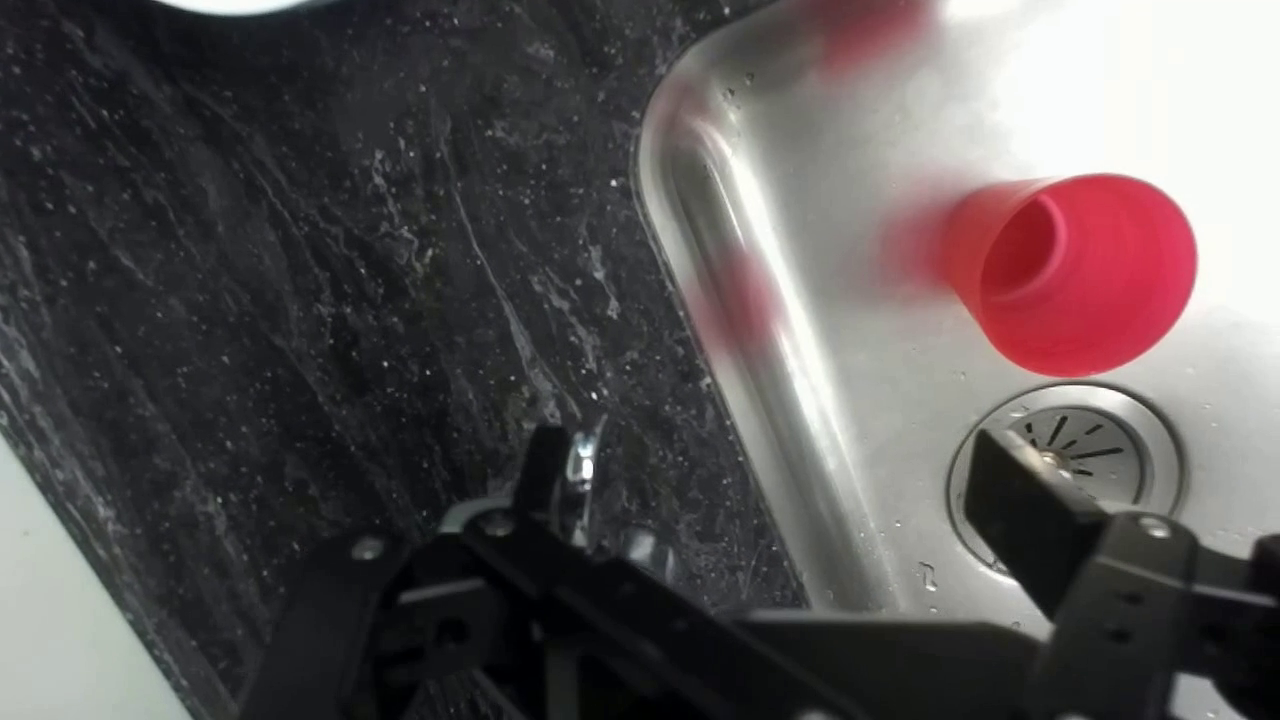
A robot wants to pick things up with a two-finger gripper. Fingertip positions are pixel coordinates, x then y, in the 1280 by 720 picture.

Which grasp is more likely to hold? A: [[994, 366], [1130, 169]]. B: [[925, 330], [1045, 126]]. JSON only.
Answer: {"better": "A", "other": "off_balance"}

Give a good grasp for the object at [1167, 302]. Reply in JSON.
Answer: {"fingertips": [[992, 364], [1107, 157]]}

